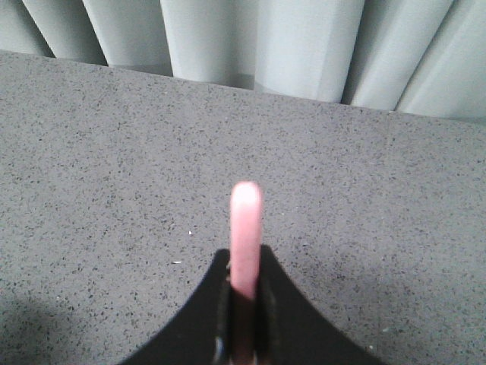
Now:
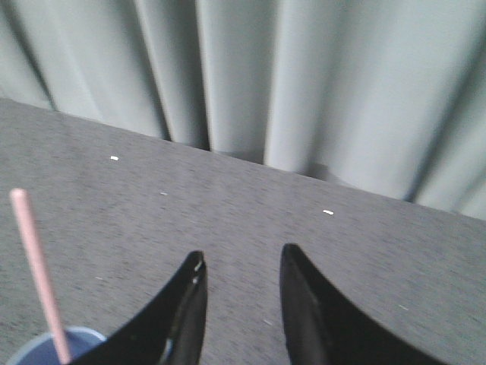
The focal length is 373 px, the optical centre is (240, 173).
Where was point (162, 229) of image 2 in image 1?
[38, 165]
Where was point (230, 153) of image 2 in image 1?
[130, 68]
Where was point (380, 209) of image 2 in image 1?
[309, 115]
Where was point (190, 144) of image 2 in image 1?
[79, 59]
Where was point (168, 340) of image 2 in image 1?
on the gripper
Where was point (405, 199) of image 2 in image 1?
[337, 102]
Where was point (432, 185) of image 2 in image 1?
[367, 78]
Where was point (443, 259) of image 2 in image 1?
[380, 164]
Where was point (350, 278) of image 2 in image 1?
[272, 198]
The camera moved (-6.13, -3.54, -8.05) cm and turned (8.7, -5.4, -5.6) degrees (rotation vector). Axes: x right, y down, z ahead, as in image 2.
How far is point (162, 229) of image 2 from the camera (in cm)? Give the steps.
In image 1: (38, 165)
Lens distortion: small
Corrected for the turn = (38, 165) rotated by (-8.7, 5.4, 5.6) degrees = (80, 204)
Disparity in x = 80 - 162 = -82 px
Pixels from centre = 80 - 240 = -160 px
Depth = (focal length × move right - pixels from centre × move ahead) / disparity = (373 × (-6.13) - (-160) × (-8.05)) / (-82) = (-2286.49 - 1288) / (-82) = -3574.49 / (-82) = 43.6 cm
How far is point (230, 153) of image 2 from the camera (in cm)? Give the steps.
In image 1: (130, 68)
Lens distortion: small
Corrected for the turn = (130, 68) rotated by (-8.7, 5.4, 5.6) degrees = (178, 121)
Disparity in x = 178 - 230 = -52 px
Pixels from centre = 178 - 240 = -62 px
Depth = (focal length × move right - pixels from centre × move ahead) / disparity = (373 × (-6.13) - (-62) × (-8.05)) / (-52) = (-2286.49 - 499.1) / (-52) = -2785.59 / (-52) = 53.6 cm
